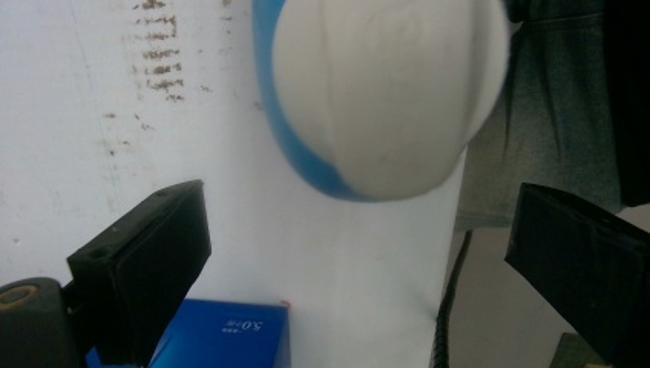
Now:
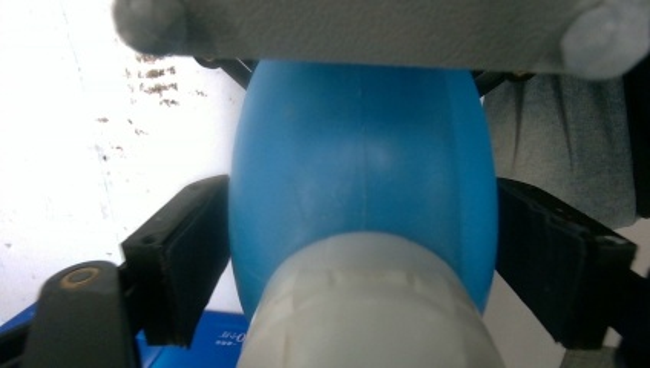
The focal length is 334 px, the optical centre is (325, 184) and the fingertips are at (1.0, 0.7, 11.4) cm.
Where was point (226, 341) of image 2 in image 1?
[231, 328]
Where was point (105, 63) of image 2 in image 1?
[111, 61]
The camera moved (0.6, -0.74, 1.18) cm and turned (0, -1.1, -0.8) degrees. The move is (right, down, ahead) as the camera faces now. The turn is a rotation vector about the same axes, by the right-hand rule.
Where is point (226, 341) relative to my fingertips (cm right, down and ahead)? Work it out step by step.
Same point in image 1: (231, 328)
Lens distortion: small
With the camera's turn undone = (231, 328) rotated by (0, 1.1, 0.8) degrees = (236, 326)
Parallax in y = 326 − 341 = -15 px
Pixels from centre = 326 − 184 = 142 px
Depth = (focal length × move down − pixels from centre × move ahead) ÷ parallax = (334 × (-0.74) − 142 × 1.18) ÷ (-15) = (-247.16 − 167.56) ÷ (-15) = -414.72 ÷ (-15) = 27.6 cm
Right of the camera = (x − centre x) × depth ÷ focal length = (226 − 325) × 27.6 ÷ 334 = -8.2 cm
Down from the camera = (y − centre y) × depth ÷ focal length = (341 − 184) × 27.6 ÷ 334 = 13.0 cm
Offset = (right, down, depth) − fingertips = (-8.2, 13.0, 27.6) − (1.0, 0.7, 11.4) = (-9.2, 12.3, 16.2) cm
Would closing now pinch that exact spot? no
